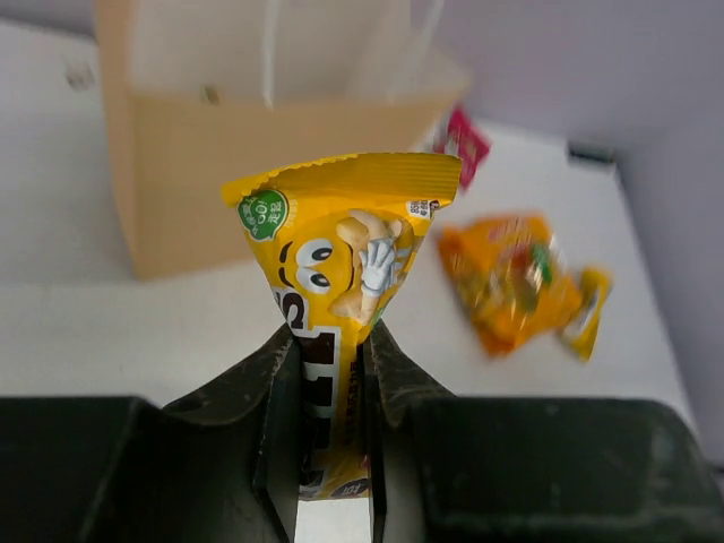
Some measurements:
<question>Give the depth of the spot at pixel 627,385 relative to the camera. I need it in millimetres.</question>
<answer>635</answer>
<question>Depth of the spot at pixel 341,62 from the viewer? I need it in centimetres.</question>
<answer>38.4</answer>
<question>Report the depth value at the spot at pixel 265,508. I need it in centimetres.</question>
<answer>8.3</answer>
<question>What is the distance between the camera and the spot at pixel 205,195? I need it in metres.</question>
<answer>0.293</answer>
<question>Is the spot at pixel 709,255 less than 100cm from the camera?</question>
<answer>yes</answer>
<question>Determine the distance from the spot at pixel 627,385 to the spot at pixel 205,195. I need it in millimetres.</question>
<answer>637</answer>
